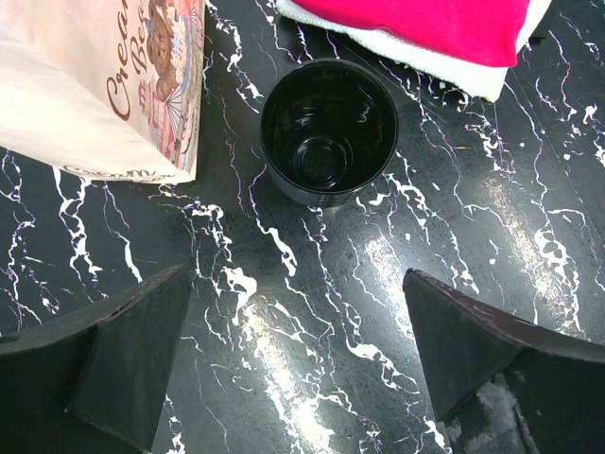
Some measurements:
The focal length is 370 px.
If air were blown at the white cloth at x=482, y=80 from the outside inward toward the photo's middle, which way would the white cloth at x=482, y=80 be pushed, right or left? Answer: Left.
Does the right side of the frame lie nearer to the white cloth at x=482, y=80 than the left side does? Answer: Yes.
